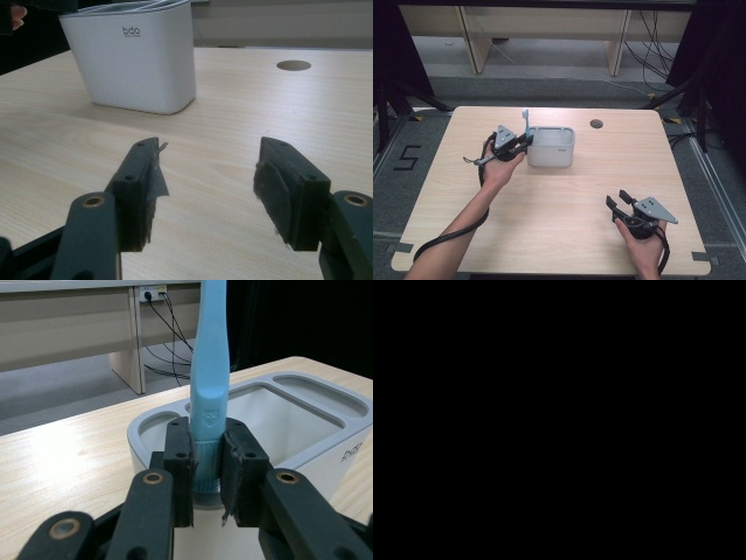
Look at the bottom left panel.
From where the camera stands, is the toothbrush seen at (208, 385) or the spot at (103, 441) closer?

toothbrush seen at (208, 385)

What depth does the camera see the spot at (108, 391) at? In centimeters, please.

180.6

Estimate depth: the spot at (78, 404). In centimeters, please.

165.1

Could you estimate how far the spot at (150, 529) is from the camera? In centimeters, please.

5.1

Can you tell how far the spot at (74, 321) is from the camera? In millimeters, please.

1276

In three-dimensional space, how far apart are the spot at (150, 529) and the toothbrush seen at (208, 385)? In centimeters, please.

4.9

